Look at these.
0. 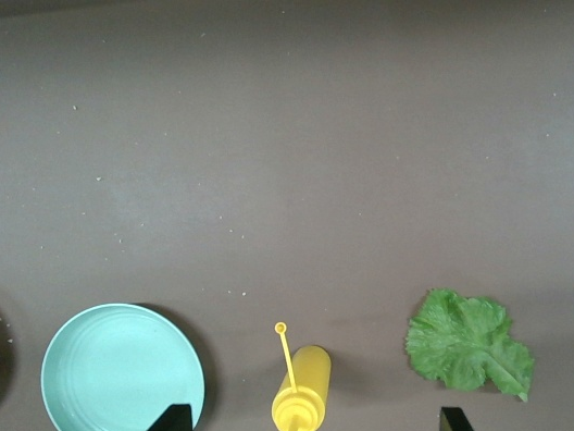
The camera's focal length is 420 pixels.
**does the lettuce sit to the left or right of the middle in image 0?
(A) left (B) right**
(B)

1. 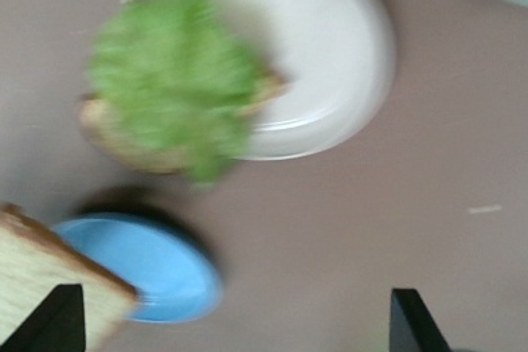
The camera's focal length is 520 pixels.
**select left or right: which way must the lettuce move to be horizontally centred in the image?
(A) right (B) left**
(A)

